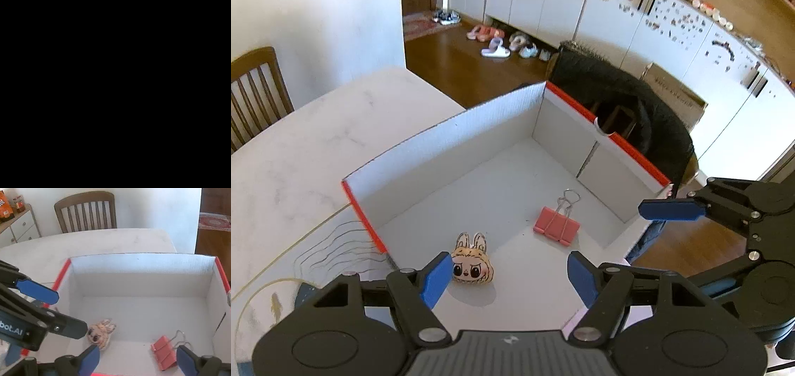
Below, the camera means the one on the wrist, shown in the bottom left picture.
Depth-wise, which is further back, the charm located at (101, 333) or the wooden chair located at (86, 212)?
The wooden chair.
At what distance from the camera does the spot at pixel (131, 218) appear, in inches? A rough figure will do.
Roughly 50 in.
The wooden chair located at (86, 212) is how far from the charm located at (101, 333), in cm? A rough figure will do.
Roughly 118 cm.
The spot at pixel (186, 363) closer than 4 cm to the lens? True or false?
False.
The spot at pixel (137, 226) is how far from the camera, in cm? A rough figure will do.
Roughly 131 cm.
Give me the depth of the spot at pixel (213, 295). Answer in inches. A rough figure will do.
Roughly 11 in.
